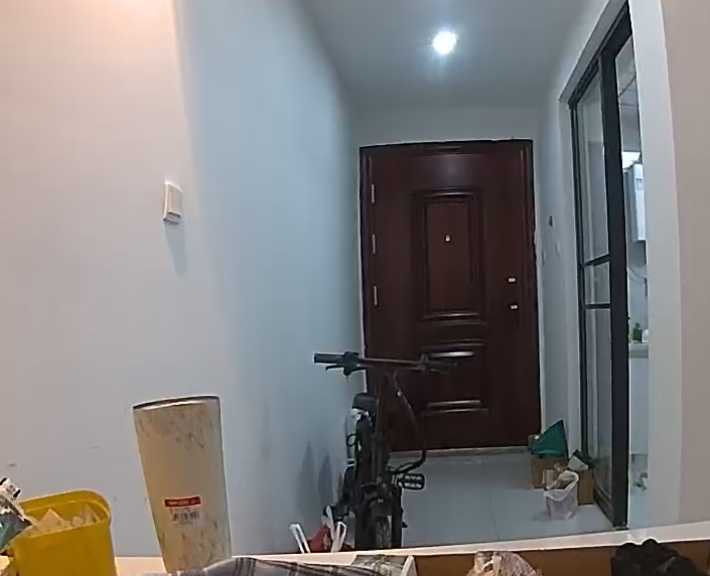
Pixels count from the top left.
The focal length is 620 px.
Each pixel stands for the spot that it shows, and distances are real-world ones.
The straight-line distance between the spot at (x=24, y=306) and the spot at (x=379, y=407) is 1.84 m.
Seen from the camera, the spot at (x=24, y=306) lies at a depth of 0.89 m.
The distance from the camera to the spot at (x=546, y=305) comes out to 4.00 m.
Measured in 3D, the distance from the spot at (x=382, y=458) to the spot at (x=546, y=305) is 2.02 m.
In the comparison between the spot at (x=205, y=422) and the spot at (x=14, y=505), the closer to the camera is the spot at (x=14, y=505).
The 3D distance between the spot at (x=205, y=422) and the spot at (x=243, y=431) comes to 1.39 m.
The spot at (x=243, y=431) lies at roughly 1.86 m from the camera.
